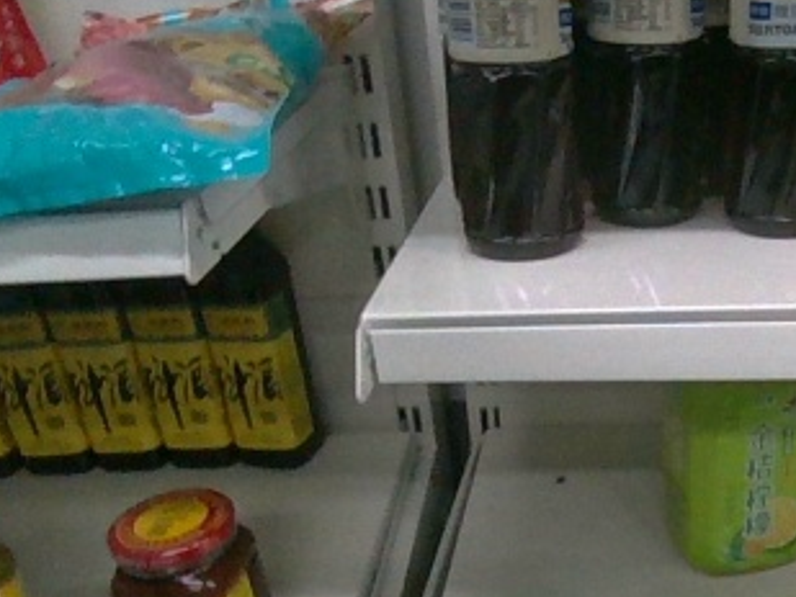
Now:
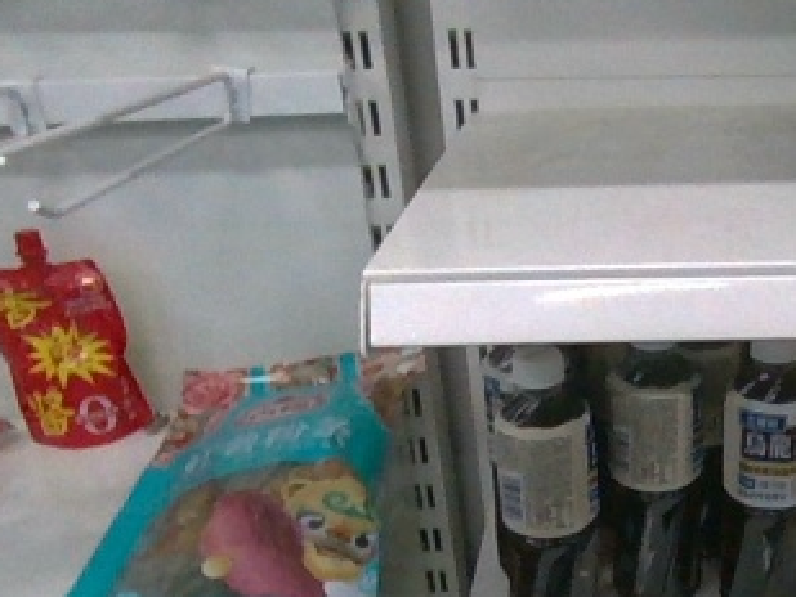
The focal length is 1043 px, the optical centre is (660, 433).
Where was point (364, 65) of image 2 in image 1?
out of view
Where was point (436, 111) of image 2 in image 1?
out of view
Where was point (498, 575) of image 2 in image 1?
[452, 202]
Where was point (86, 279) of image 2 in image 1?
out of view
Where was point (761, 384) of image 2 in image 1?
out of view
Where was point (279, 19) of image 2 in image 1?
out of view
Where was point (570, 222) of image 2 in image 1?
out of view
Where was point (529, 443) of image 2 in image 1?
out of view
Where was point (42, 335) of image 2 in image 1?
out of view
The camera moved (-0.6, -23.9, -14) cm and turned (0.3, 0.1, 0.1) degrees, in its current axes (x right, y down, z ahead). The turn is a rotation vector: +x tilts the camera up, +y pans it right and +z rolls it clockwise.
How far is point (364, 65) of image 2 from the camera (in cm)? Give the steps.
Same point in image 1: out of view, so can't triangulate
Depth ~ 76.8 cm
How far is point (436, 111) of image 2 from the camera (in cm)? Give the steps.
Same point in image 1: out of view, so can't triangulate
Depth ~ 81.2 cm
